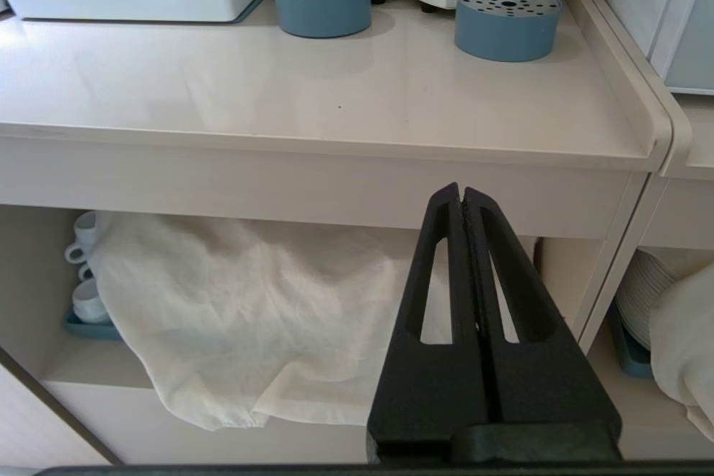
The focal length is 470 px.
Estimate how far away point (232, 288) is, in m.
0.717
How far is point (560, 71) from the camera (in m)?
0.508
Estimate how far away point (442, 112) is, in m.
0.438
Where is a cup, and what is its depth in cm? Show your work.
Location: (91, 314)
Opposite edges: (80, 283), (95, 323)
Size in the image = √((95 − 80)² + (323 − 283)²) = 43 px
True size ≈ 7.3 cm
Distance = focal length × true size ÷ size in the image = 470 × 7.3 ÷ 43 = 79.8 cm
